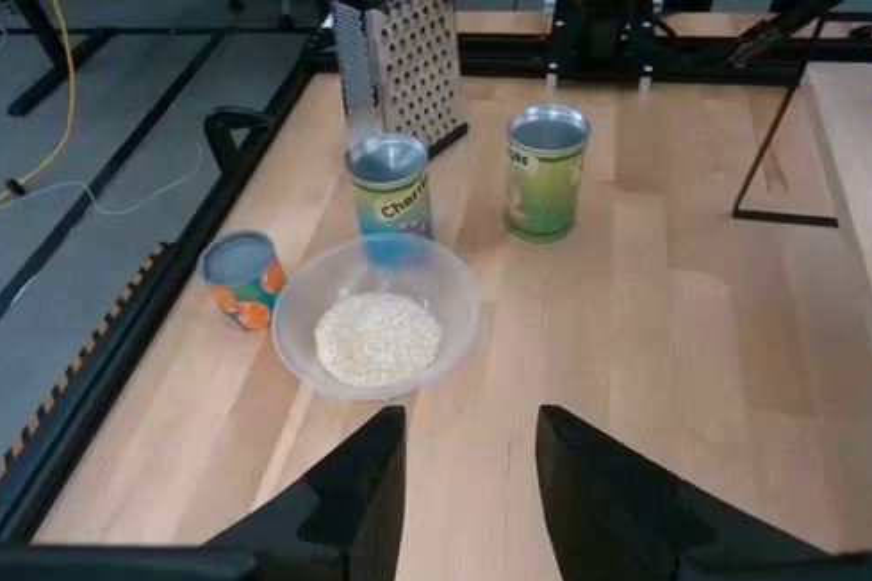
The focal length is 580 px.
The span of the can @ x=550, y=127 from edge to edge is 6 cm.
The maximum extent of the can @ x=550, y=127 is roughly 12 cm.
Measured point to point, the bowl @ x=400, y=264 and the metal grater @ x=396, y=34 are 21 cm apart.
